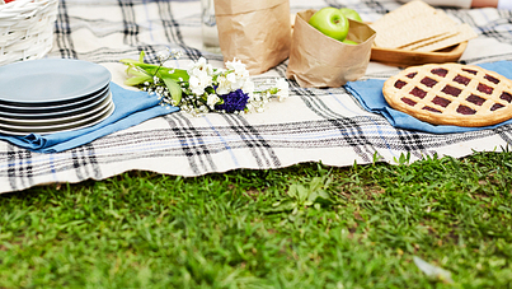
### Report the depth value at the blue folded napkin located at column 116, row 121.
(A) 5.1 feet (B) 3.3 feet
A

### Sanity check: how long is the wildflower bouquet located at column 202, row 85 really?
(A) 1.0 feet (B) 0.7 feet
A

